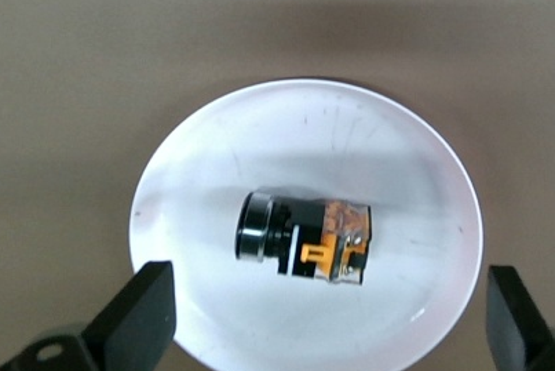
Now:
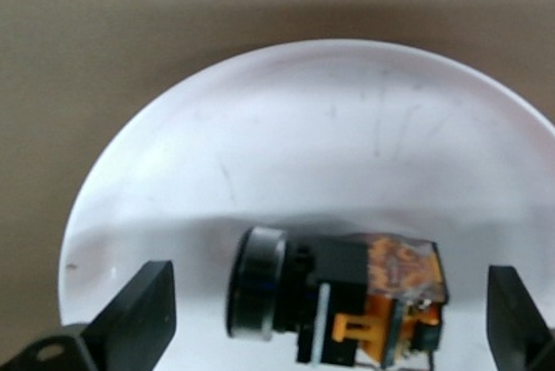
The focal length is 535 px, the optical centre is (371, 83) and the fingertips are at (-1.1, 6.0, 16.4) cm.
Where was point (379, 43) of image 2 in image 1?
[336, 83]
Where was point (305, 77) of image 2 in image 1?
[288, 99]
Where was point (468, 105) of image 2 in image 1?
[392, 119]
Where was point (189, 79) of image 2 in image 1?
[215, 101]
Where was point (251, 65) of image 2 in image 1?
[254, 92]
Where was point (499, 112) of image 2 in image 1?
[412, 126]
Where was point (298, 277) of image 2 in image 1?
[280, 222]
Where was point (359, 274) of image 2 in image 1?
[318, 221]
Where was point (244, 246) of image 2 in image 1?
[247, 203]
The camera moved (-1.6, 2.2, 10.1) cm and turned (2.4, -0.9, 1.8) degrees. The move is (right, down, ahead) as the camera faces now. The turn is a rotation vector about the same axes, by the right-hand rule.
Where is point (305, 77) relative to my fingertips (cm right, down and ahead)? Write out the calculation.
In image 1: (288, 99)
Lens distortion: small
Corrected for the turn = (288, 99) rotated by (-2.4, 0.9, -1.8) degrees = (297, 124)
Shift in y = 124 - 77 = 47 px
Pixels from centre = 124 - 83 = 41 px
Depth = (focal length * move down - pixels from centre * move ahead) / shift = (535 * 2.2 - 41 * 10.1) / 47 = (1177 - 414.1) / 47 = 762.9 / 47 = 16.2 cm
Right of the camera = (x - centre x) * depth / focal length = (305 - 371) * 16.2 / 535 = -2.0 cm
Down from the camera = (y - centre y) * depth / focal length = (77 - 83) * 16.2 / 535 = -0.2 cm
From the fingertips = (right, down, depth) - fingertips = (-2.0, -0.2, 16.2) - (-1.1, 6.0, 16.4) = (-0.9, -6.2, -0.2) cm
If I closed now, would that point be between the fingertips? no
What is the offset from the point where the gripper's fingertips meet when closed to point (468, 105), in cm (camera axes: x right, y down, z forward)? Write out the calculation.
In image 1: (392, 119)
Lens distortion: small
Corrected for the turn = (392, 119) rotated by (-2.4, 0.9, -1.8) degrees = (402, 141)
Shift in x = 402 - 468 = -66 px
Pixels from centre = 402 - 371 = 31 px
Depth = (focal length * move right - pixels from centre * move ahead) / shift = (535 * (-1.6) - 31 * 10.1) / (-66) = (-856 - 313.1) / (-66) = -1169.1 / (-66) = 17.7 cm
Right of the camera = (x - centre x) * depth / focal length = (468 - 371) * 17.7 / 535 = 3.2 cm
Down from the camera = (y - centre y) * depth / focal length = (105 - 83) * 17.7 / 535 = 0.7 cm
From the fingertips = (right, down, depth) - fingertips = (3.2, 0.7, 17.7) - (-1.1, 6.0, 16.4) = (4.3, -5.3, 1.3) cm
If I closed now, would that point be between the fingertips? no
